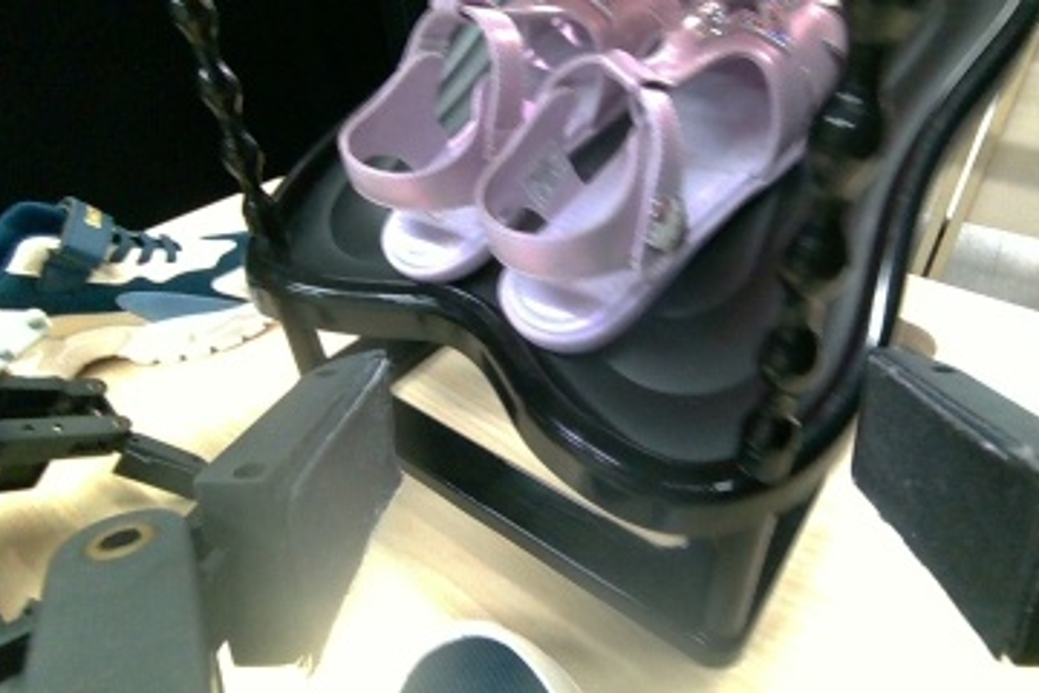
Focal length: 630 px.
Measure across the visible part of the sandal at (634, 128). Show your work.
Actual size ≈ 7.4 cm
Edges: (571, 64), (723, 219)
Apparent size = √((723 − 571)² + (219 − 64)²) = 217 px
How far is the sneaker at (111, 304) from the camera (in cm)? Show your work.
Actual size ≈ 8.6 cm
Edges: (106, 215), (115, 356)
Apparent size = √((115 − 106)² + (356 − 215)²) = 141 px
Depth = focal length × actual size ÷ apparent size = 630 × 8.6 ÷ 141 = 38.4 cm
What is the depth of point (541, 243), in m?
0.182
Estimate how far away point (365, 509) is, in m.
0.085
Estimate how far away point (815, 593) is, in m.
0.262
